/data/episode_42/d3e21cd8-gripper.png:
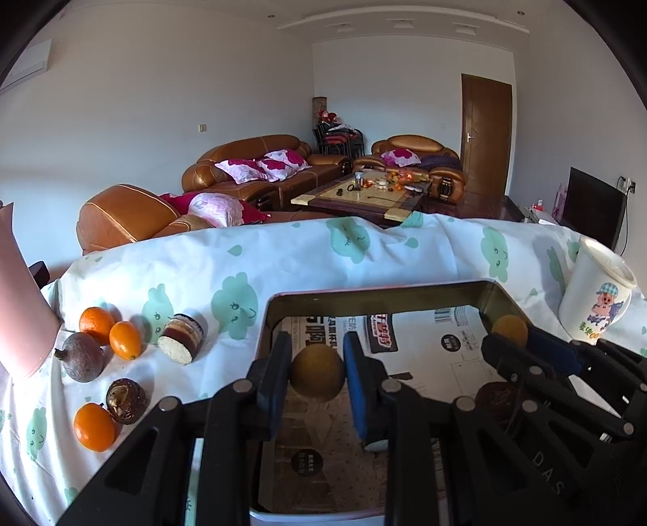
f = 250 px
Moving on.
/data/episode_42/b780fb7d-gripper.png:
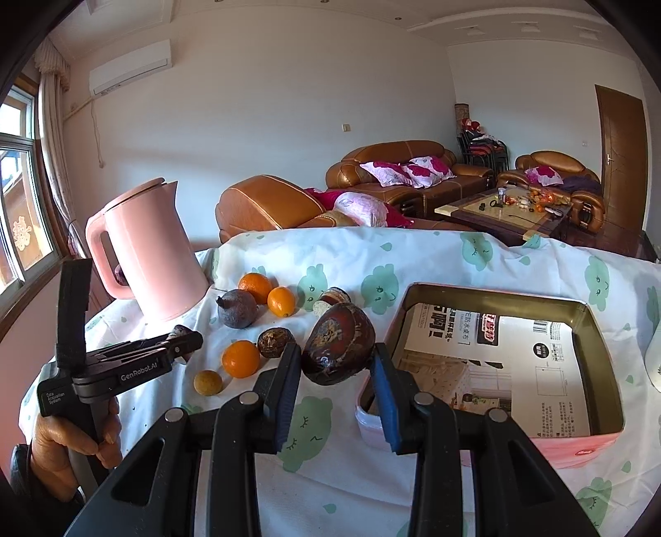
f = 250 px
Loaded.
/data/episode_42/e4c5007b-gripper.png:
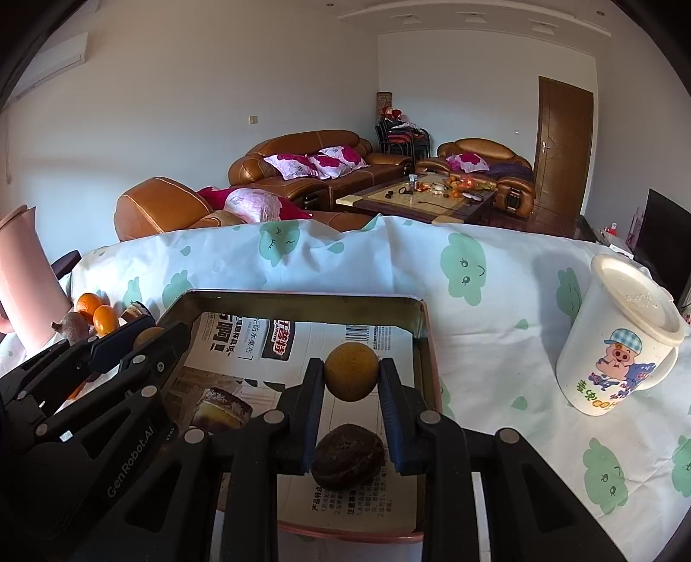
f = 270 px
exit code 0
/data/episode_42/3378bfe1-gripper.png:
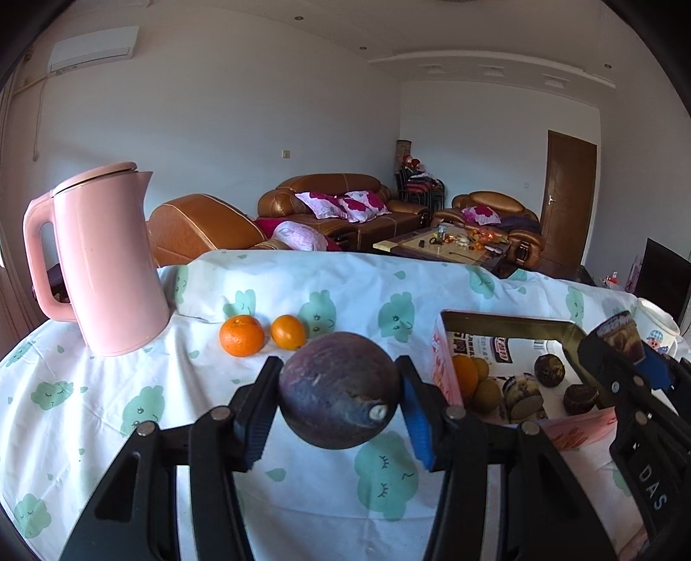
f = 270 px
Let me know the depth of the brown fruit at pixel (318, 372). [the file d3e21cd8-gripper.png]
~10 cm
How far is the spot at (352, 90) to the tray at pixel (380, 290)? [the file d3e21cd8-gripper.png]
~462 cm
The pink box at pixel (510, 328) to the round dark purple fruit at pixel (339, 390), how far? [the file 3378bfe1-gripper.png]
~26 cm
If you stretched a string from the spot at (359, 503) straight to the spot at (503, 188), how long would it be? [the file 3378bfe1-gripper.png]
~453 cm
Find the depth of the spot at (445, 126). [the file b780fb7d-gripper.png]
~329 cm
